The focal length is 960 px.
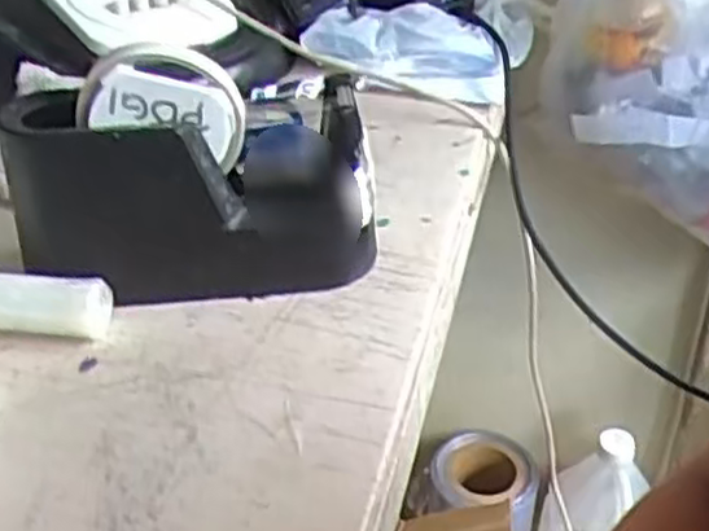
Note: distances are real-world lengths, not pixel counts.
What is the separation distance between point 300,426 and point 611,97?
0.443m

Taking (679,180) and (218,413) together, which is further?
(679,180)

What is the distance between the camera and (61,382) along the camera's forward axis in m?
0.478

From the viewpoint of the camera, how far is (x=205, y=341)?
0.494m

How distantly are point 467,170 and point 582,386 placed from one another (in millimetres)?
515

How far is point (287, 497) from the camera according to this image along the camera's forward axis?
413 mm

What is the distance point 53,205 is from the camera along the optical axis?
49.5 centimetres

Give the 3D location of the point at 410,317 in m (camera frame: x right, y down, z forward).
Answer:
(0.030, 0.028, 0.511)

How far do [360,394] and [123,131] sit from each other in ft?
0.574

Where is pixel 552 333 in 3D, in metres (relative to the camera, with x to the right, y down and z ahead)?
(0.213, 0.073, 1.021)

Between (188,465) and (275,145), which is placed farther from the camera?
(275,145)

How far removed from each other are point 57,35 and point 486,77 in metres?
0.331

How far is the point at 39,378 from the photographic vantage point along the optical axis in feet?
1.579

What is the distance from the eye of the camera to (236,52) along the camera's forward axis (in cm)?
79.7

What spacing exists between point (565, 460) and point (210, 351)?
31.98 inches

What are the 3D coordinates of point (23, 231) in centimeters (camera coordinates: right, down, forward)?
(-17.3, -1.8, 50.9)

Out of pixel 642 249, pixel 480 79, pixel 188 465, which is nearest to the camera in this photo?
pixel 188 465

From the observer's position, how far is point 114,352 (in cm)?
49.7

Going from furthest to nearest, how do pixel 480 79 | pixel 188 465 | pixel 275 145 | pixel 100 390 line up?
pixel 480 79 → pixel 275 145 → pixel 100 390 → pixel 188 465

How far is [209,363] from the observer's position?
481 mm

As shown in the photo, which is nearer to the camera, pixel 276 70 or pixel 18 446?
pixel 18 446

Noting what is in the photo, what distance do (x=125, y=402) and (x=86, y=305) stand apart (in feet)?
0.203

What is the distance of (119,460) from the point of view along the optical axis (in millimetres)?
428
